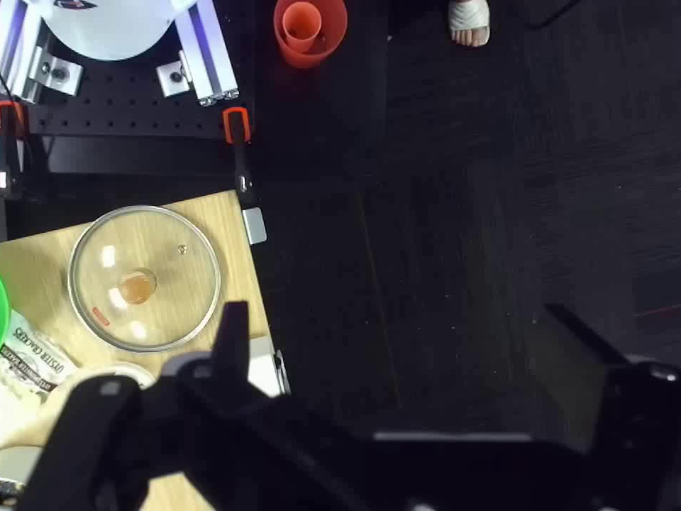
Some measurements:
Q: Is it more than 10 ft from the camera to the spot at (x=530, y=51)?
A: No
Q: Is it more than 3 ft from the camera to the spot at (x=153, y=97)?
A: No
Q: Is it more than 3 ft from the camera to the spot at (x=680, y=320)?
A: Yes
Q: Is it more than 10 ft from the camera to the spot at (x=557, y=77)?
A: No
Q: Is it more than 8 ft from the camera to the spot at (x=649, y=40)?
A: No
